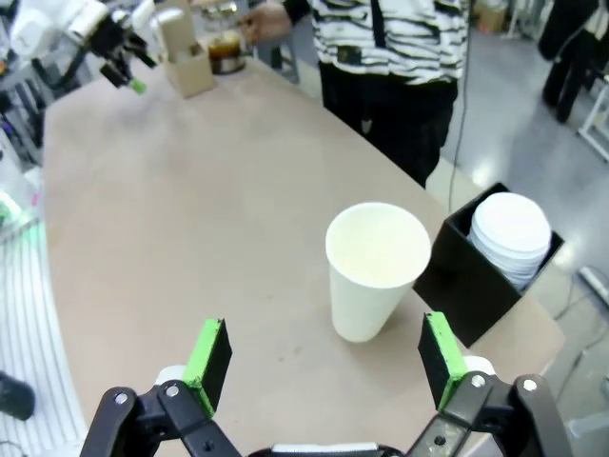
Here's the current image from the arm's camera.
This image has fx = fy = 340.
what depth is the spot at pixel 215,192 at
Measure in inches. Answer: The estimated depth of the spot at pixel 215,192 from the camera is 21.6 inches.
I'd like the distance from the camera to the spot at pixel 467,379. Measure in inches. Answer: In this image, the depth of the spot at pixel 467,379 is roughly 3.5 inches.
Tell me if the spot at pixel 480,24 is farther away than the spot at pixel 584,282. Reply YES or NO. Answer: YES
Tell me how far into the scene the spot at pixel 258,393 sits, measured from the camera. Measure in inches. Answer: The camera sees the spot at pixel 258,393 at a depth of 14.2 inches.
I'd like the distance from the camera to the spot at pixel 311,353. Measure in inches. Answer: The camera is separated from the spot at pixel 311,353 by 15.3 inches.
